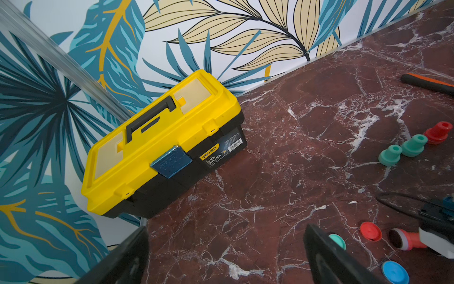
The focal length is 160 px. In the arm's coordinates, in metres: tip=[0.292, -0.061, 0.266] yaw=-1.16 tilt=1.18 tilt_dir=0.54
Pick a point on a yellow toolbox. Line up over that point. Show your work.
Yellow toolbox: at (183, 135)
Going straight down, the gripper lands at: (272, 263)
Gap right in the image ≈ -0.121 m
Gap up in the image ≈ 0.187 m
Image right, in the arm's axes = (cos(yaw), sin(yaw)) = (cos(-1.16), sin(-1.16)) = (0.399, -0.917)
Image up, in the arm's axes = (-sin(yaw), cos(yaw)) = (0.917, 0.399)
Move = gap right × image right + gap up × image up = -0.121 × (0.399, -0.917) + 0.187 × (0.917, 0.399) = (0.123, 0.186) m
New position = tip + move = (0.292, -0.061) + (0.123, 0.186) = (0.415, 0.125) m
Length of the move = √(0.123² + 0.186²) = 0.223 m
Lined up already (within 0.02 m)? 0.223 ≥ 0.02, so no
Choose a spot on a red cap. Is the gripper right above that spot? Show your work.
Red cap: at (369, 230)
Going straight down, the gripper lands at: (272, 263)
Gap right in the image ≈ 0.166 m
Gap up in the image ≈ 0.038 m
Image right, in the arm's axes = (cos(yaw), sin(yaw)) = (cos(-1.16), sin(-1.16)) = (0.399, -0.917)
Image up, in the arm's axes = (-sin(yaw), cos(yaw)) = (0.917, 0.399)
Move = gap right × image right + gap up × image up = 0.166 × (0.399, -0.917) + 0.038 × (0.917, 0.399) = (0.101, -0.137) m
New position = tip + move = (0.292, -0.061) + (0.101, -0.137) = (0.393, -0.198) m
Length of the move = √(0.101² + (-0.137)²) = 0.170 m
Lined up (within 0.02 m)? 0.170 ≥ 0.02, so no
